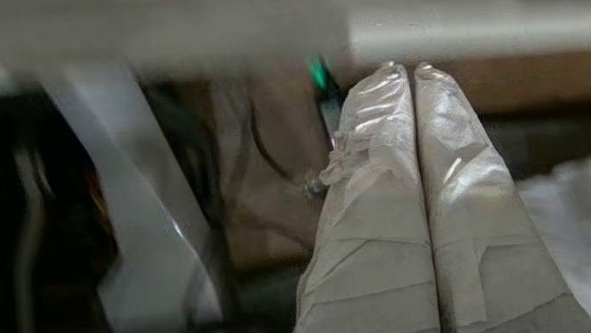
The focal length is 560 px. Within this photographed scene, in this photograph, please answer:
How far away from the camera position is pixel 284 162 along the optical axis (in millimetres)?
1020

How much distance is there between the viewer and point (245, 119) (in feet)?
3.144

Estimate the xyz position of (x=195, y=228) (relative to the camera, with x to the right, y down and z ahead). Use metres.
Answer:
(-0.125, 0.077, 0.742)

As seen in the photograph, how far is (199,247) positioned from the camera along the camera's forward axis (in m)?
0.752

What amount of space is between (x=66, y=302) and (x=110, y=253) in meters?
0.087

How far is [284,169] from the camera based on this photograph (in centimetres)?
102.8

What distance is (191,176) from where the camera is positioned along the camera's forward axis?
2.376 ft

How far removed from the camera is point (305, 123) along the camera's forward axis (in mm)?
982

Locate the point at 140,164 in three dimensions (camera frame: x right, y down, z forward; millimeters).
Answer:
(-179, -4, 689)

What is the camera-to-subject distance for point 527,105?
104.1 cm

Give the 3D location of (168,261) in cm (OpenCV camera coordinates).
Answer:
(-15.9, 12.0, 75.3)

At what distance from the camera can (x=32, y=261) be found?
739mm

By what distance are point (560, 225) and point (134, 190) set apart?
1.749 ft

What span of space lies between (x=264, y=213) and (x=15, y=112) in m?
0.514

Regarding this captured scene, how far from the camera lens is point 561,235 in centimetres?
68.4

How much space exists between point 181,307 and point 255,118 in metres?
0.331

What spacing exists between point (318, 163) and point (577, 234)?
0.477 metres
